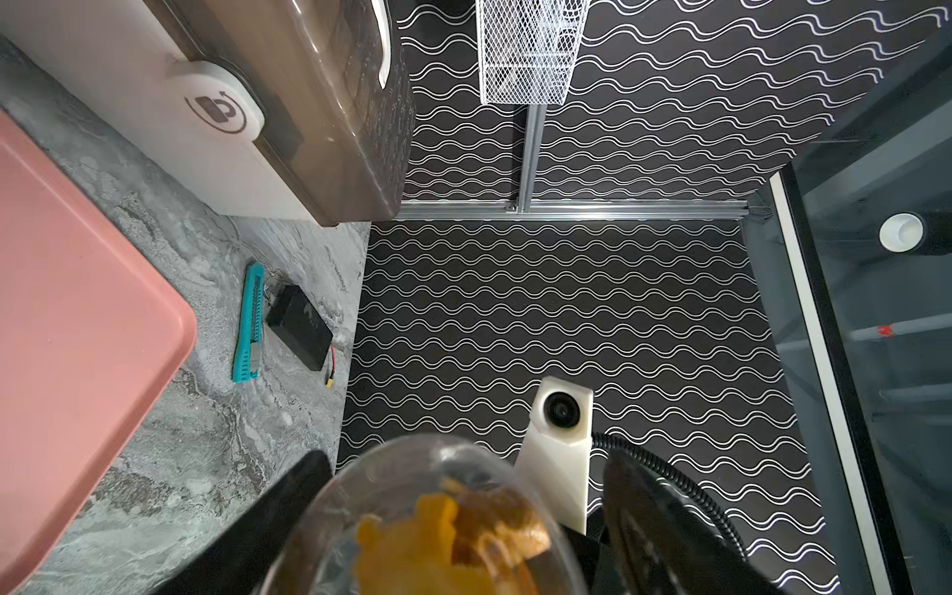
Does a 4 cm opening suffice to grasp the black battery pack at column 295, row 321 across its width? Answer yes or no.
No.
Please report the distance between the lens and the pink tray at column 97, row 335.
26.8 cm.
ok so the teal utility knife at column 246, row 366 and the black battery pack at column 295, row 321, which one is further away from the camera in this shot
The black battery pack.
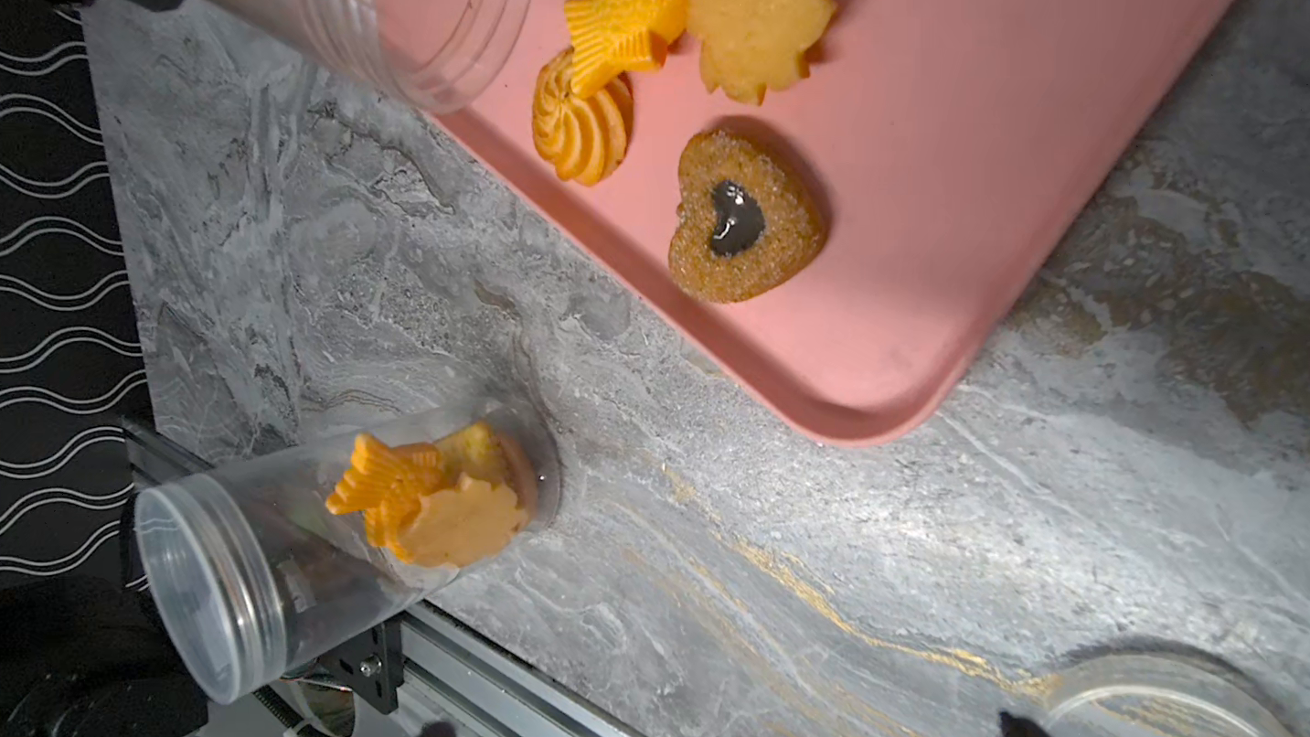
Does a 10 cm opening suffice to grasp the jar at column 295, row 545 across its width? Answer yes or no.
Yes.
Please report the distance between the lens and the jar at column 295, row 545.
19.0 cm.
